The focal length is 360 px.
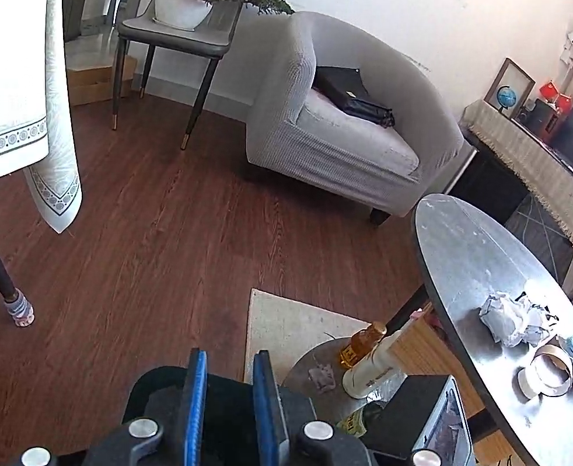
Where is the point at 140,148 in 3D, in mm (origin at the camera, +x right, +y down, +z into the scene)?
(-529, -327, 1232)

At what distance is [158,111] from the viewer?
151.4 cm

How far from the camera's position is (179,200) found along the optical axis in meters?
1.087

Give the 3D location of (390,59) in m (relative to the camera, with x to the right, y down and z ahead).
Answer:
(0.489, -0.780, 1.436)

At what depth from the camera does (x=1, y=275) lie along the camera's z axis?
0.471 m

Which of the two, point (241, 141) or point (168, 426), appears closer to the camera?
point (168, 426)

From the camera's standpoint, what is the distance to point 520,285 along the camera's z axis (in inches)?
16.94

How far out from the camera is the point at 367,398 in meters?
0.650

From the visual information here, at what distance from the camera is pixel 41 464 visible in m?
0.050

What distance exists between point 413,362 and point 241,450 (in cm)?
31.6

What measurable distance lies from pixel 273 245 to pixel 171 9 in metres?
0.945

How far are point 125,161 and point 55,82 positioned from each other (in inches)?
33.91

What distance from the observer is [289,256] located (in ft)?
3.623

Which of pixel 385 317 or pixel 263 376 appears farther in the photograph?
pixel 385 317

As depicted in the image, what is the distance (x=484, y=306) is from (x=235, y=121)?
161.4 cm

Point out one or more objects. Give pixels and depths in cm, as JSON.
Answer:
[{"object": "round metal worktop", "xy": [496, 263], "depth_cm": 43.6}]

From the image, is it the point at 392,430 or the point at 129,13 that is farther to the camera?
the point at 129,13

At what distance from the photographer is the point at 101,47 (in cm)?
202.4
